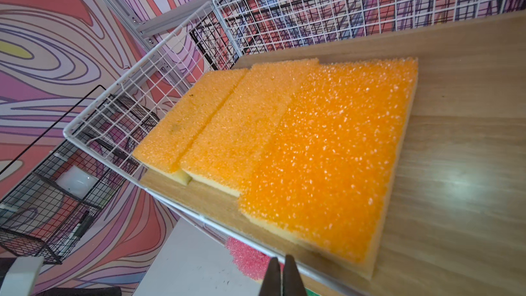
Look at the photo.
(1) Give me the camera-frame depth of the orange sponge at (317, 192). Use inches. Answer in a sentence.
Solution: From the viewpoint of this photo, the orange sponge at (317, 192) is 4.1 inches away.
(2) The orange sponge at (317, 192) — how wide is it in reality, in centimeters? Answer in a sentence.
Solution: The orange sponge at (317, 192) has a width of 7.0 centimeters.
